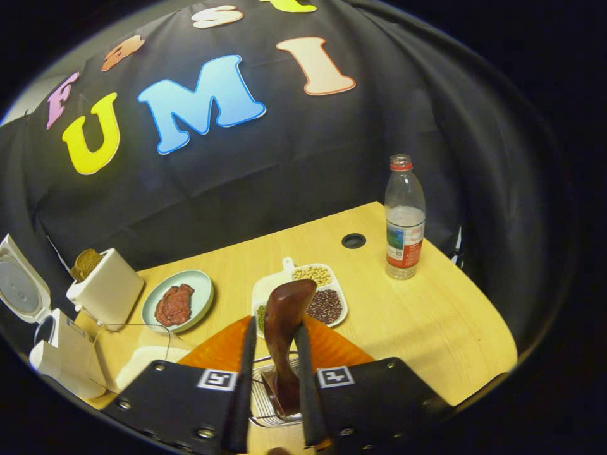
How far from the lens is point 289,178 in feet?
1.825

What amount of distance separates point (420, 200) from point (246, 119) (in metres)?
0.471

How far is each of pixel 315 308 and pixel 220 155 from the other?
48.3 centimetres

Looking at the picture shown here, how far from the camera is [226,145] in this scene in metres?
0.481

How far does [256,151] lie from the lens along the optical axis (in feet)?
1.657

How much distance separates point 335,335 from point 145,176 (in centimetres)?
65.5

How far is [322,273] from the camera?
359mm

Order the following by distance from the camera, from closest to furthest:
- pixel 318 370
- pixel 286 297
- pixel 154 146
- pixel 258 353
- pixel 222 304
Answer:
1. pixel 318 370
2. pixel 286 297
3. pixel 258 353
4. pixel 222 304
5. pixel 154 146

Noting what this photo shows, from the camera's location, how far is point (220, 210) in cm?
56.1

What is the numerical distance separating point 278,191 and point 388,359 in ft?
1.781

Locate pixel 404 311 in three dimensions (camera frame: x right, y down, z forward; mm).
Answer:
(163, 143, 261)

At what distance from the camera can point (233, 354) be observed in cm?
8.3

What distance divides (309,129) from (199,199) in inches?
15.34

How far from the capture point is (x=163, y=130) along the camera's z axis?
1.356 feet

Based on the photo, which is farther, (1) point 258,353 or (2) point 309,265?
(2) point 309,265

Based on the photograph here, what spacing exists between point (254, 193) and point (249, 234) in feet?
0.495

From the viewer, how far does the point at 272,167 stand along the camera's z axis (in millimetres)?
533

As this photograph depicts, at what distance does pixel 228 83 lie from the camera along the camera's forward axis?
39.8 centimetres

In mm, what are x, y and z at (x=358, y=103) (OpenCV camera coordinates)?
(182, -411, 481)

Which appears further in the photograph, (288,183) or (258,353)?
(288,183)

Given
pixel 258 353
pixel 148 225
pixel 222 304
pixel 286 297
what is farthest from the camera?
pixel 148 225

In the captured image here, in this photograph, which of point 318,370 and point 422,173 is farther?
point 422,173

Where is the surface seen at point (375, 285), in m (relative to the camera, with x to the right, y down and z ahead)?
(0.127, 0.111, 0.323)
